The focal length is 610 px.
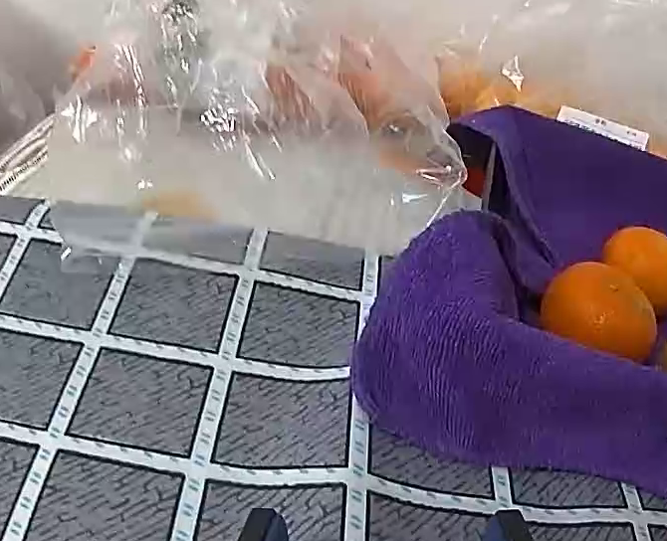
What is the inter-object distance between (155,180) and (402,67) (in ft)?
0.467

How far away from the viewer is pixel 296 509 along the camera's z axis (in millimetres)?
143

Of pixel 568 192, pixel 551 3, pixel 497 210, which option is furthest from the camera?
pixel 551 3

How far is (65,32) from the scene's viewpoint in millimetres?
465

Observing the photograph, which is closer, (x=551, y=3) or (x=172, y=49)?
(x=172, y=49)

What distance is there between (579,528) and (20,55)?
0.556 metres

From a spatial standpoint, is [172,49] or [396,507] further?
[172,49]

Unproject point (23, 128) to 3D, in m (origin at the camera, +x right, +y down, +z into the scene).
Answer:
(-0.245, -0.120, 0.433)

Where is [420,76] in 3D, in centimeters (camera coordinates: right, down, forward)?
(4.2, -10.0, 30.1)

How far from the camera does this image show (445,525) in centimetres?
14.4

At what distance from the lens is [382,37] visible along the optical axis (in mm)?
330

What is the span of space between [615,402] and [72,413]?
0.494ft

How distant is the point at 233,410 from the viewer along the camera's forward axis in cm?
16.9

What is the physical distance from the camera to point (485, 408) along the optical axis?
0.515 feet

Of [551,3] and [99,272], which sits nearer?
[99,272]

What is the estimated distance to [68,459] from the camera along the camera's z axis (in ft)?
0.479

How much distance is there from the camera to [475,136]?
0.289 meters

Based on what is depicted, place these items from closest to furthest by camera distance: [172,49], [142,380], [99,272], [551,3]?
[142,380] → [99,272] → [172,49] → [551,3]

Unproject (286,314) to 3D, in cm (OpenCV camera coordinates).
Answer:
(-1.6, 1.4, 20.1)

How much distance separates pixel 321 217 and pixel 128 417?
11.6 cm

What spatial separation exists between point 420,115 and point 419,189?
1.64 inches

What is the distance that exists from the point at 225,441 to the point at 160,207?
10.9 cm

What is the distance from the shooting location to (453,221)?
0.179 metres
